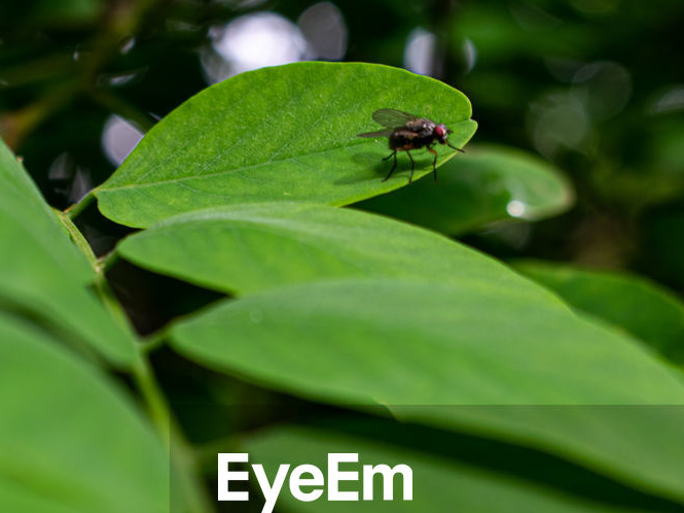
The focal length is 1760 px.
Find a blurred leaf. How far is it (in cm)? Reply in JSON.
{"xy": [301, 246], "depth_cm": 12.3}
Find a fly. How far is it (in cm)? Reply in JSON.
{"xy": [407, 136], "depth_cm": 14.7}
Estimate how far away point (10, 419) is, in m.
0.093
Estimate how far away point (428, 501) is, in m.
0.110
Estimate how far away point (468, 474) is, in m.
0.112
